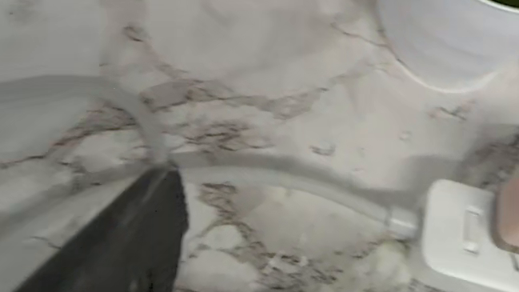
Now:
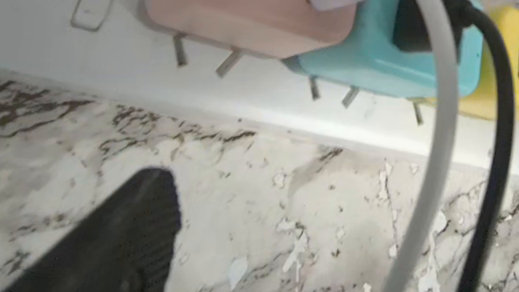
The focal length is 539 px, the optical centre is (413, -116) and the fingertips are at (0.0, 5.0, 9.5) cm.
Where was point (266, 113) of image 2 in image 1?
out of view
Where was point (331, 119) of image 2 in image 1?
out of view
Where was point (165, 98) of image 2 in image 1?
[515, 290]
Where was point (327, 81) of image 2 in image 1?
out of view
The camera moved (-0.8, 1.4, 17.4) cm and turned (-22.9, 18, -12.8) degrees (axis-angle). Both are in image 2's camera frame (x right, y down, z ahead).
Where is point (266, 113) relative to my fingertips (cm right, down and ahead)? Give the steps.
Match in image 1: out of view, so can't triangulate
Estimated depth ≈ 15.3 cm
Right of the camera ≈ -4.2 cm
Down from the camera ≈ 6.1 cm
From the fingertips = (right, down, depth) − fingertips = (-4.2, 6.1, 15.3) − (0.0, 5.0, 9.5) = (-4.2, 1.1, 5.8) cm
Between the fingers? no
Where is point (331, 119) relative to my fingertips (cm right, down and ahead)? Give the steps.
Match in image 1: out of view, so can't triangulate
Estimated depth ≈ 16.3 cm
Right of the camera ≈ -2.5 cm
Down from the camera ≈ 6.6 cm
From the fingertips = (right, down, depth) − fingertips = (-2.5, 6.6, 16.3) − (0.0, 5.0, 9.5) = (-2.5, 1.6, 6.8) cm
Between the fingers? no
